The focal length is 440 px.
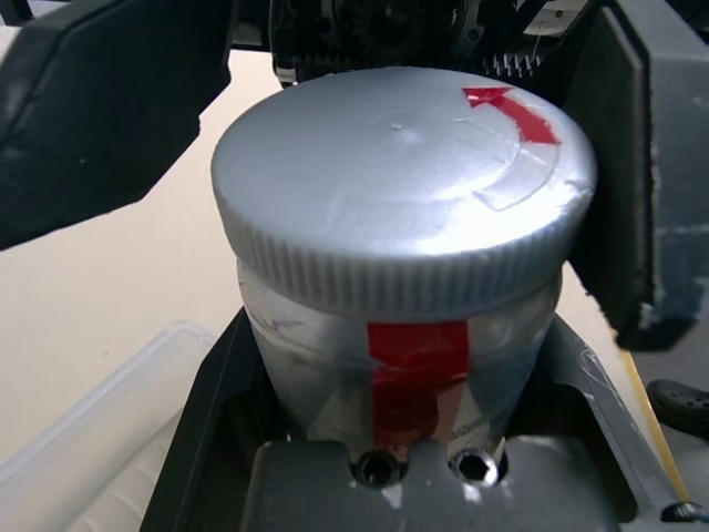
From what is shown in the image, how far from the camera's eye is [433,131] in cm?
6.8

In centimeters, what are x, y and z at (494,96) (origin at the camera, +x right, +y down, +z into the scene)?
(2.4, -2.9, 7.4)

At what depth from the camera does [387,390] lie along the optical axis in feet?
0.22

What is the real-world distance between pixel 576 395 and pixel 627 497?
0.02m

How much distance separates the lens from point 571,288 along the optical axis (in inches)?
12.16

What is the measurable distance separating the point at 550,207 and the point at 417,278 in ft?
0.06

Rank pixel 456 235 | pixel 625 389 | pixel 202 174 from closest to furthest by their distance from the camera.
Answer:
pixel 456 235
pixel 625 389
pixel 202 174

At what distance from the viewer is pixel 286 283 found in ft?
0.19

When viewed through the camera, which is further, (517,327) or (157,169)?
(157,169)

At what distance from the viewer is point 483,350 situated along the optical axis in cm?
6.4

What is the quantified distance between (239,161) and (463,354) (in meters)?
0.04

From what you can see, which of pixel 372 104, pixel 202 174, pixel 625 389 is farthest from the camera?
pixel 202 174

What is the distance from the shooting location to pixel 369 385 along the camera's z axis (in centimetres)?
6.7

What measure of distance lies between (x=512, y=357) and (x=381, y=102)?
0.156ft

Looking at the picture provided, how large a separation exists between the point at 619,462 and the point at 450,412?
0.03 m

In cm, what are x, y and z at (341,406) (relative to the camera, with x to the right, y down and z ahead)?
(-0.2, 2.3, 7.3)

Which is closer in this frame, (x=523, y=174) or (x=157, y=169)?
(x=523, y=174)

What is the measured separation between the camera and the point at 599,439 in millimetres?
70

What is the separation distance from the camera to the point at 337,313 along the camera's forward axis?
5.9 centimetres

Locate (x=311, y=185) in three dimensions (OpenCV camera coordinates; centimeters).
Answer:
(-0.6, -1.2, 6.1)

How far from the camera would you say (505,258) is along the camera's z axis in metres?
0.05

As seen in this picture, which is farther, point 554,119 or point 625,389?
point 625,389

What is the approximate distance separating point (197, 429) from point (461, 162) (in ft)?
0.20
